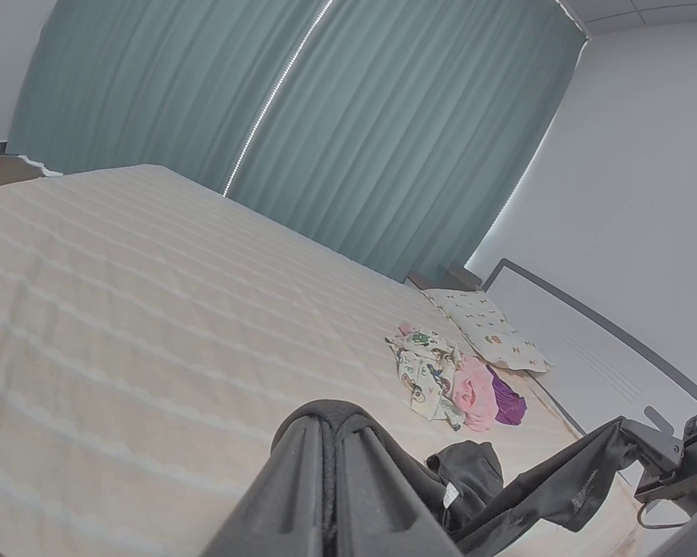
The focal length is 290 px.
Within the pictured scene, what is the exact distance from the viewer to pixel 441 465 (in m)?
0.38

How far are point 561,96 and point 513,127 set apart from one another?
0.57 meters

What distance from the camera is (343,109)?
1.49 m

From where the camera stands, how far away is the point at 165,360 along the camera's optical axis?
0.32 m

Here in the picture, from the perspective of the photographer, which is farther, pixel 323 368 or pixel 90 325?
pixel 323 368

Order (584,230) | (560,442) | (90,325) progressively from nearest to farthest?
(90,325)
(560,442)
(584,230)

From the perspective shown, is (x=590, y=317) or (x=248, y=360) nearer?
(x=248, y=360)

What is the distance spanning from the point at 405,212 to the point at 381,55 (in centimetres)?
97.2

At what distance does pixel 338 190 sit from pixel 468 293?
1002 millimetres

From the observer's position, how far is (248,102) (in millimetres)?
1362

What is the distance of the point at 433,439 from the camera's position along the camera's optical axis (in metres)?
0.49

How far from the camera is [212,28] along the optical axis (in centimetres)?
114.0

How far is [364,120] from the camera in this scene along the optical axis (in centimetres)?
153.3

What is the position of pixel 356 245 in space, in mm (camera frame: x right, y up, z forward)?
(52, 210, 1851)

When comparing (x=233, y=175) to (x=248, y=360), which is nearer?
(x=248, y=360)

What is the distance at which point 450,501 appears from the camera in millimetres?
297

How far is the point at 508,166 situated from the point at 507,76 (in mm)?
621

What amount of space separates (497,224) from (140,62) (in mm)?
2508

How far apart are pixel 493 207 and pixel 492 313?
860 mm

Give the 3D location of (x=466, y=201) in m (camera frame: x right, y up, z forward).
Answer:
(0.819, 0.527, 1.874)

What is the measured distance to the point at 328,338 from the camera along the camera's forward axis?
0.63 meters

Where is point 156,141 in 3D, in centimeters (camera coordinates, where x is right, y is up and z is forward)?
(-109.4, 78.9, 133.5)

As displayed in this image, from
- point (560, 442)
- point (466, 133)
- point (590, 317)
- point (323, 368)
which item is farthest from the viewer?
point (466, 133)
